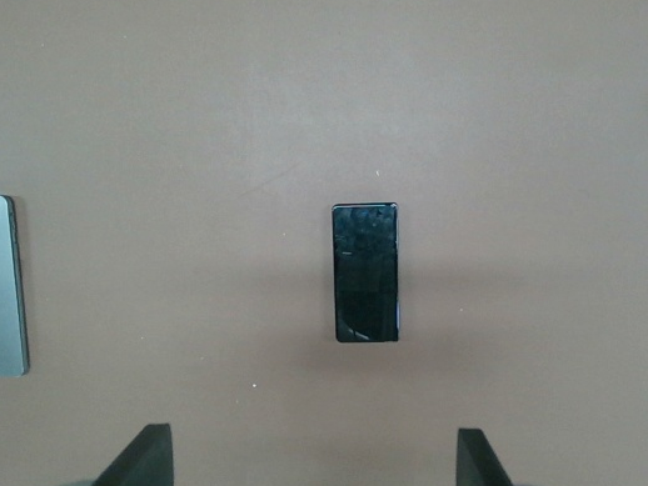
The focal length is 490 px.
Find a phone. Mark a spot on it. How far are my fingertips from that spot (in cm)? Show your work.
Where the fingertips would meet: at (319, 439), depth ≈ 16.4 cm
Phone: at (365, 226), depth ≈ 53.3 cm
Ahead = object depth − fingertip depth = 53.3 − 16.4 = 36.9 cm
Right of the fingertips ≈ 2.7 cm
Down from the fingertips ≈ -10.0 cm
Distance = √(ahead² + right² + down²) = √(36.9² + 2.7² + (-10.0)²) = 38.3 cm
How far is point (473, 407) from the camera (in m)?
0.570
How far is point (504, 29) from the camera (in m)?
0.509
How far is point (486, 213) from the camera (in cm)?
53.8
